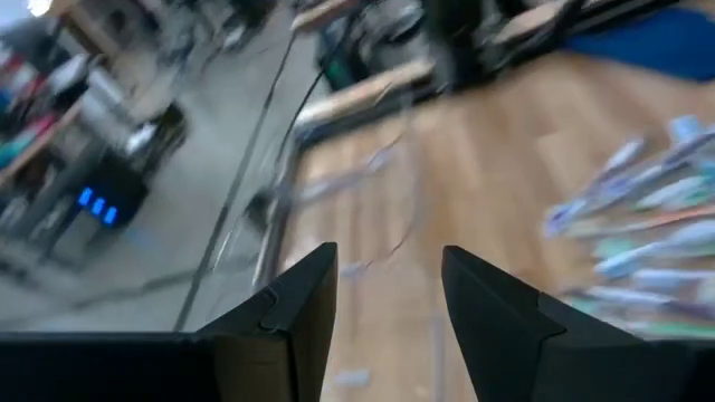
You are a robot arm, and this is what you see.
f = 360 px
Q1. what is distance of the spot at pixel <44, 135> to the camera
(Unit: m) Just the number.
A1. 3.09

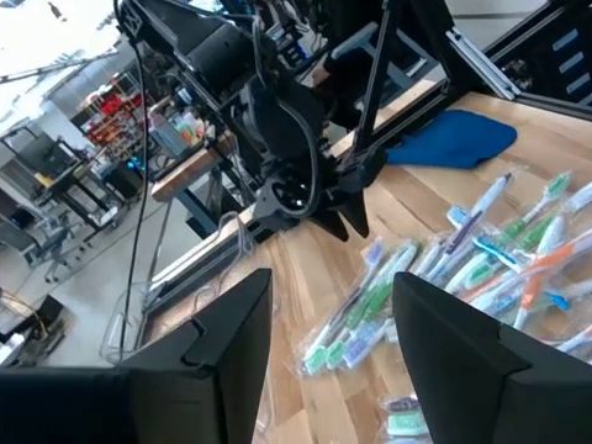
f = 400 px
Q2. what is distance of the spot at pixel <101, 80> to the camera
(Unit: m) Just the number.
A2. 5.25

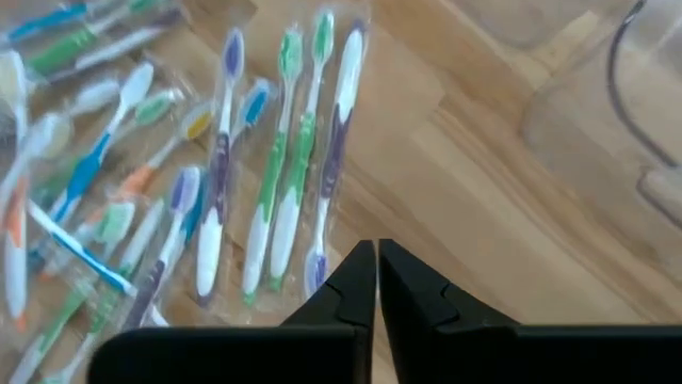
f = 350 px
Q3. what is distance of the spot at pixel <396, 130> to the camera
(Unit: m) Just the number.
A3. 0.22

